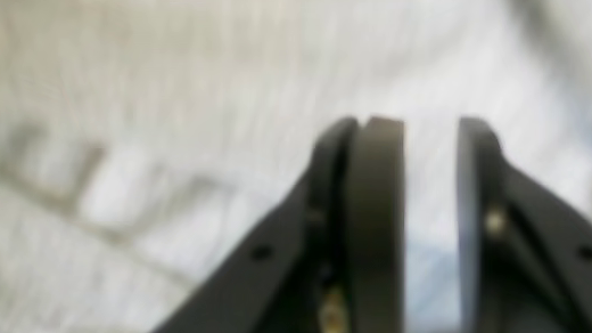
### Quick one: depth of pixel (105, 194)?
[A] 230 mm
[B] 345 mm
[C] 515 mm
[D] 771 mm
[A] 230 mm

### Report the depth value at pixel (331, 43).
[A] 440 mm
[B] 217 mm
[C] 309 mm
[B] 217 mm

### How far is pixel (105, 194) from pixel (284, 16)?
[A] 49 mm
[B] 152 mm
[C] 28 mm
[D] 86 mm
[D] 86 mm

